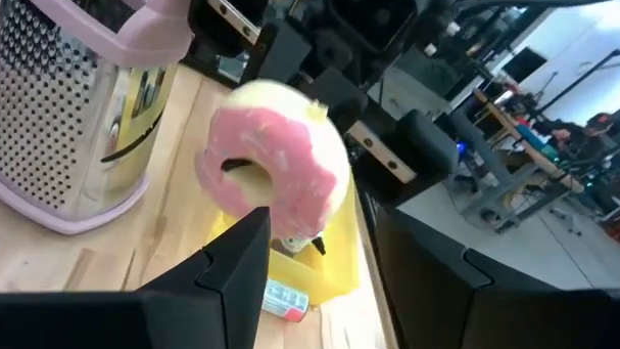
To crop the grater out of the photo while keeping the pink-frosted donut, which edge should you trim from: top or bottom? -> Top.
With two side-by-side cameras at this spot, which would have the bigger pixel offset between views: the pink-frosted donut or the grater? -> The pink-frosted donut.
To push the grater away from the gripper, which side of it should your hand go on, right or left, as seen from the camera? -> Right.
In a depth visualization where nearer surfaces are drawn brighter, which would appear darker, the grater or the pink-frosted donut? -> The grater.
If this image loads line by line from the top down, which of the grater or the pink-frosted donut appears on screen first? -> The grater.
If the grater were mistakenly moved to exactly where the pink-frosted donut is, would it shift to the left or right? -> Right.
